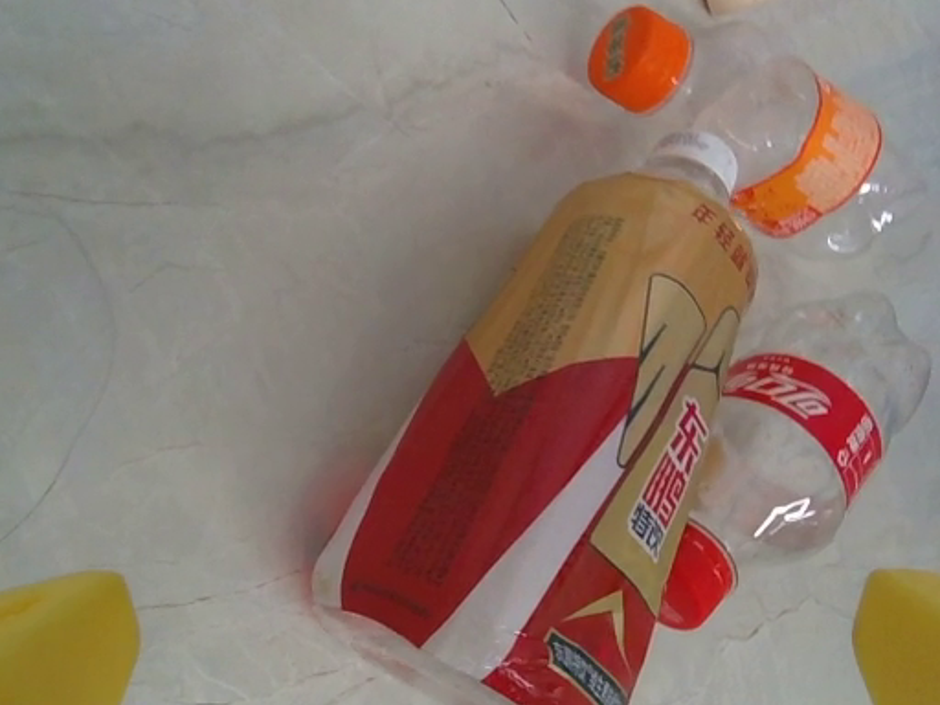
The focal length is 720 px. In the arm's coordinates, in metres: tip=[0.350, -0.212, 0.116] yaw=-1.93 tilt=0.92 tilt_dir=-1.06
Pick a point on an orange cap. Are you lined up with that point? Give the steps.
Orange cap: pixel (639, 57)
Where the gripper would land if lowered vertically: (222, 554)
Gap right in the picture ≈ 0.103 m
Gap up in the picture ≈ 0.146 m
Picture right, in the arm's axes = (cos(yaw), sin(yaw)) = (cos(-1.93), sin(-1.93)) = (-0.352, -0.936)
Picture up, in the arm's axes = (-sin(yaw), cos(yaw)) = (0.936, -0.352)
Move = gap right × picture right + gap up × picture up = 0.103 × (-0.352, -0.936) + 0.146 × (0.936, -0.352) = (0.100, -0.148) m
Target = tip + move = (0.350, -0.212) + (0.100, -0.148) = (0.450, -0.360) m
Length of the move = √(0.100² + (-0.148)²) = 0.179 m
Lined up (within 0.02 m)? 0.179 ≥ 0.02, so no
